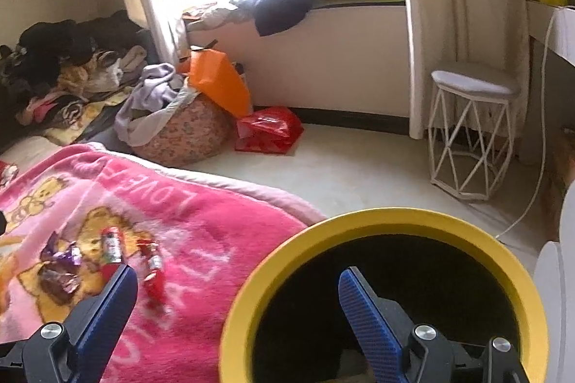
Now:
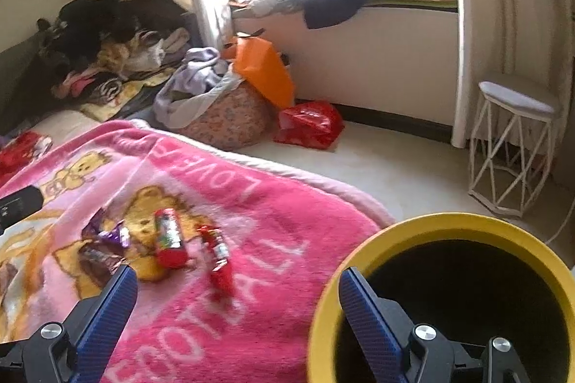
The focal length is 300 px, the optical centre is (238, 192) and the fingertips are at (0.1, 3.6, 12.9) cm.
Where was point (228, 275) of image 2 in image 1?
[159, 284]
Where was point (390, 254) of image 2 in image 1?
[312, 253]
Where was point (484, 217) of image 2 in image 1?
[420, 210]
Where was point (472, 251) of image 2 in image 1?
[407, 244]
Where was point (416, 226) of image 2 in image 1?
[341, 224]
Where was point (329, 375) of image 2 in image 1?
[242, 374]
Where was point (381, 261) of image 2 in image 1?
[304, 260]
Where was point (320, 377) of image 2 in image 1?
[231, 376]
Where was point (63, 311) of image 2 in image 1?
[27, 327]
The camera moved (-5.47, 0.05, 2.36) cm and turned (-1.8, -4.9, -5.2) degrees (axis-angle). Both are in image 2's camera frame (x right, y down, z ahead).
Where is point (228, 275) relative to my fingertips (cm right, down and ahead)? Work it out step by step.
Same point in image 1: (159, 284)
Lens distortion: too large to triangulate
Depth: about 27.5 cm
Right of the camera: about -1.0 cm
Down from the camera: about 7.8 cm
Offset = (right, down, depth) - fingertips = (-1.0, 7.8, 27.5) - (0.1, 3.6, 12.9) = (-1.1, 4.2, 14.6) cm
Between the fingers? no
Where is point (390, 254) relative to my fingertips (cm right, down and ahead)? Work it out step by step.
Same point in image 1: (312, 253)
Lens distortion: too large to triangulate
Depth: about 24.7 cm
Right of the camera: about 14.0 cm
Down from the camera: about 5.7 cm
Offset = (right, down, depth) - fingertips = (14.0, 5.7, 24.7) - (0.1, 3.6, 12.9) = (13.9, 2.1, 11.8) cm
Between the fingers? no
